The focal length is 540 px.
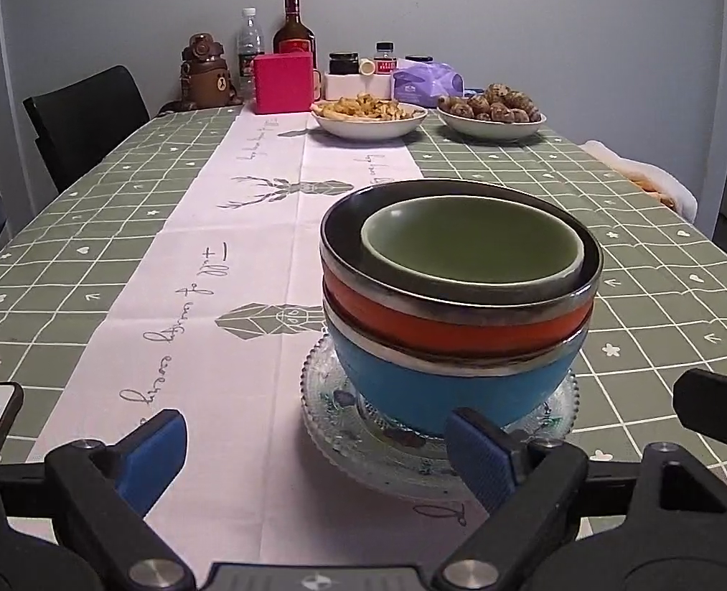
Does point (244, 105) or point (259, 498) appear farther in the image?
point (244, 105)

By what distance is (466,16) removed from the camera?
119.7cm

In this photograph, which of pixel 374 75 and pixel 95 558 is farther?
pixel 374 75

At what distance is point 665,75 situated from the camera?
130.5 cm

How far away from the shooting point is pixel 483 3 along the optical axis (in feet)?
3.882

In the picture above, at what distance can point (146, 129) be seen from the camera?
3.155 feet

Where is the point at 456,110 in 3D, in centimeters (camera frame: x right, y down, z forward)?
(15.7, -30.1, 83.5)

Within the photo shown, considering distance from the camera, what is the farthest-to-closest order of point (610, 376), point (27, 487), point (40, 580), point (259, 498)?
point (610, 376) → point (259, 498) → point (27, 487) → point (40, 580)

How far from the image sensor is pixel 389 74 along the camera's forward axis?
3.800 feet

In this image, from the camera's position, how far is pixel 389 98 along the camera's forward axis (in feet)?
3.848

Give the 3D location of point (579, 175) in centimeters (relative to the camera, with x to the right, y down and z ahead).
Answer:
(30.7, -16.7, 70.1)

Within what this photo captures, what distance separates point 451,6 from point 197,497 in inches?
50.39

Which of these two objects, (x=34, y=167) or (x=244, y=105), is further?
(x=34, y=167)

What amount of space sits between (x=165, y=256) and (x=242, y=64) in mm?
845

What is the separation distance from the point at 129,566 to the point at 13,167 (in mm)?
1576

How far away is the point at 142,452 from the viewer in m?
0.110

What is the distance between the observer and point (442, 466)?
245mm

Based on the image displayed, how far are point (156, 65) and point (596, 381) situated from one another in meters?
1.248

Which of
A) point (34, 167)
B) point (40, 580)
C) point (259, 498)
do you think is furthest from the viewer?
point (34, 167)

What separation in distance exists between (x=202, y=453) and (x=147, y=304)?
174 millimetres

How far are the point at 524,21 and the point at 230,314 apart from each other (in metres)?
1.212

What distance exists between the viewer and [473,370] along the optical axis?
19.9 cm

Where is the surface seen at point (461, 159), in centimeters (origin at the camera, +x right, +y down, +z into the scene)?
(14.4, -19.6, 75.3)
